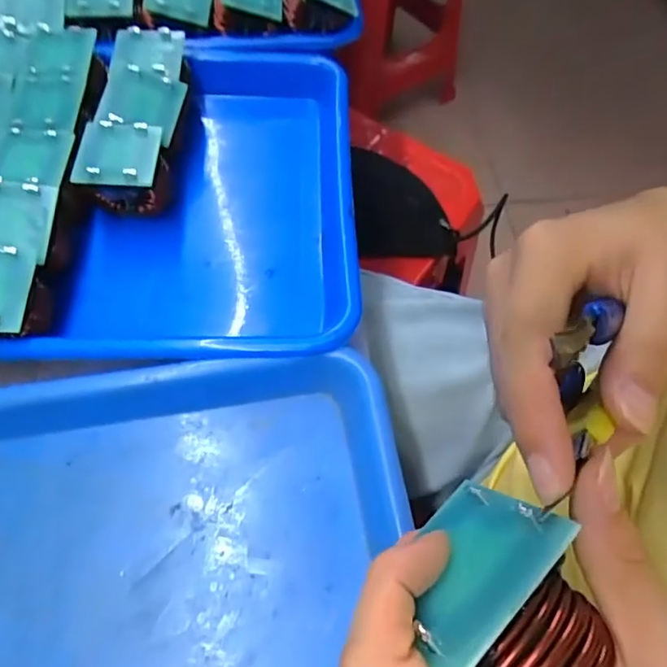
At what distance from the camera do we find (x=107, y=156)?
31.1 cm

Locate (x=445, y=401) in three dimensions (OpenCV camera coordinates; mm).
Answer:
(79, 48, 378)

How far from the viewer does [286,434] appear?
0.917ft

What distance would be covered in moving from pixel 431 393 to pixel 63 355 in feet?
0.77

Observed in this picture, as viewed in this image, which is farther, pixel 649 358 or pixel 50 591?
pixel 50 591

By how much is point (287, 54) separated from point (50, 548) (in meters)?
0.36

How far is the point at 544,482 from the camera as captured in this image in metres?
0.13

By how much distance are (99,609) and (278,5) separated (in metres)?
0.41

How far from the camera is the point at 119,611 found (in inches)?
9.44

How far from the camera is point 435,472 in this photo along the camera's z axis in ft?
1.31

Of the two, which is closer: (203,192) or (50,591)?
(50,591)

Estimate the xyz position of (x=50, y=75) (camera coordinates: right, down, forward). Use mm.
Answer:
(-182, -166, 344)

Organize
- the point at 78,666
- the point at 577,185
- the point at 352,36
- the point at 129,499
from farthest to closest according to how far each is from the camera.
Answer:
1. the point at 577,185
2. the point at 352,36
3. the point at 129,499
4. the point at 78,666

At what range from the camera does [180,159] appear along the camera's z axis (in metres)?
0.37

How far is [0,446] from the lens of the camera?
270mm

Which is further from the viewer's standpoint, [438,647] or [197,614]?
[197,614]

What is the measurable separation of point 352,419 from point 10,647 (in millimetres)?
181

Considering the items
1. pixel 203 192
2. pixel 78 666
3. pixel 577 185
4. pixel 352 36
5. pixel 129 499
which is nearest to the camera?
pixel 78 666

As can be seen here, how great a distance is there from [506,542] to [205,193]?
31.0 centimetres

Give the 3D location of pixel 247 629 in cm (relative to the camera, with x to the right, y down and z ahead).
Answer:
(-3.8, 13.1, 23.7)

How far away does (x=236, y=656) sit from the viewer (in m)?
0.23

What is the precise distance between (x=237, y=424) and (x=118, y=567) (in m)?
0.09

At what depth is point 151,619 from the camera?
0.24 metres
